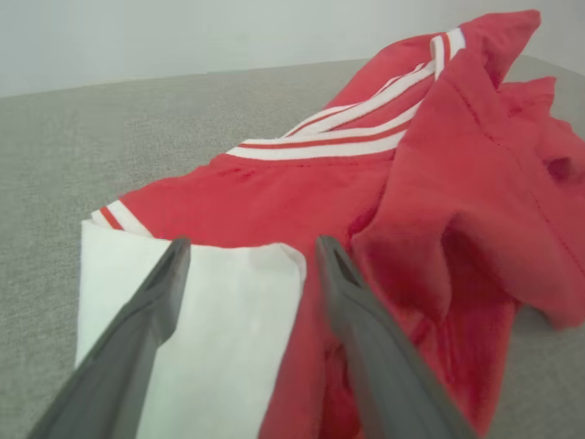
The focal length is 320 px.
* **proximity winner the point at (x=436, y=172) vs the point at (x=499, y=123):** the point at (x=436, y=172)
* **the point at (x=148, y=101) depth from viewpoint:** 26.8 cm
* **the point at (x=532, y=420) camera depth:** 12.5 cm
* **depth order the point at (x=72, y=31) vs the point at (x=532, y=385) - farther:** the point at (x=72, y=31)
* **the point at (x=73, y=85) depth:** 43.7 cm
